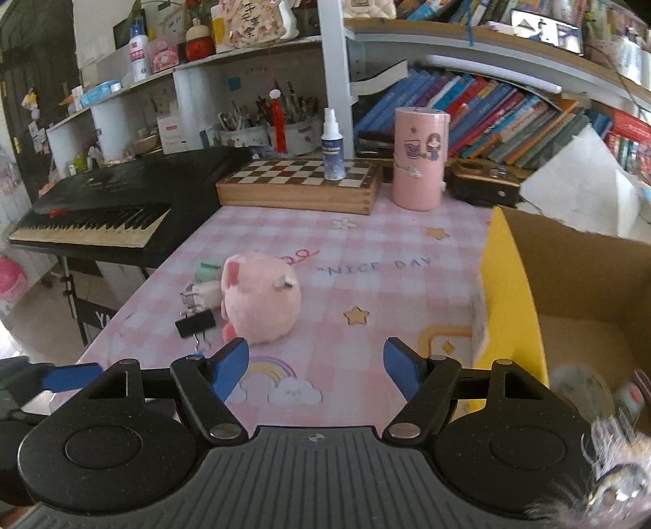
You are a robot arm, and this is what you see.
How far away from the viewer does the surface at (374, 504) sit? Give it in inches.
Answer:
1.4 inches.
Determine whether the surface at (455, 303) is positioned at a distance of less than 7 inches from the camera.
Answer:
No.
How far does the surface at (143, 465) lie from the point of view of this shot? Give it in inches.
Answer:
1.6 inches.
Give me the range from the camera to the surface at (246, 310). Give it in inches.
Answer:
9.9 inches.
